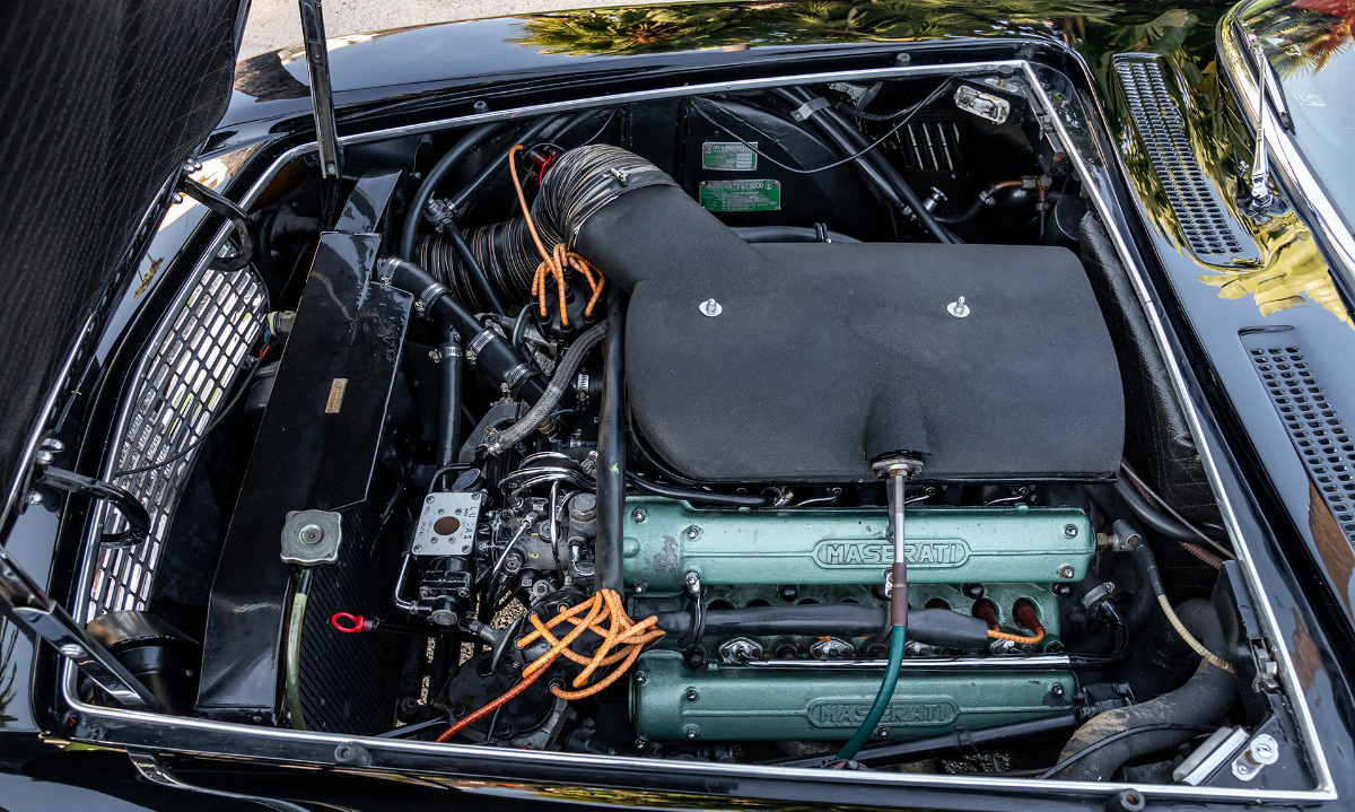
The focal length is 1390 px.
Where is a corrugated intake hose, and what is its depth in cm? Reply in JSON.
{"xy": [549, 215], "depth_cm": 180.9}
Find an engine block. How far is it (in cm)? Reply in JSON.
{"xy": [845, 575], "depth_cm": 158.8}
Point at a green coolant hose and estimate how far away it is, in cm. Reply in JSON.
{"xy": [881, 696], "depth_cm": 147.1}
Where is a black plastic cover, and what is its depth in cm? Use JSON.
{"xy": [855, 354], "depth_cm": 158.9}
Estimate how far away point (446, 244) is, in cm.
192.5
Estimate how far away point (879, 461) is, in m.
1.506
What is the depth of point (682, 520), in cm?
159.8
